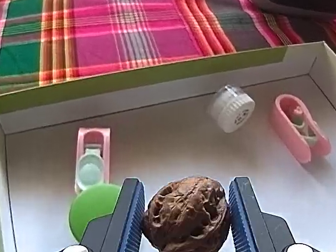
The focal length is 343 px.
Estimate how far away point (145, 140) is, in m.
0.209
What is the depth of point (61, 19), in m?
0.283
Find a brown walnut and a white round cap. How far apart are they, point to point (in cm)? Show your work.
Brown walnut: at (188, 218), depth ≈ 9.9 cm
White round cap: at (230, 107), depth ≈ 20.2 cm
Offset across the image ≈ 4.1 cm
Depth offset = 20.2 − 9.9 = 10.3 cm
Straight-line distance = √(offset across the image² + depth offset²) = √(4.1² + 10.3²) = 11.1 cm
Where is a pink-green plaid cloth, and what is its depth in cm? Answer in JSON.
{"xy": [96, 23], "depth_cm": 28.5}
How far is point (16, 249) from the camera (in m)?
0.150
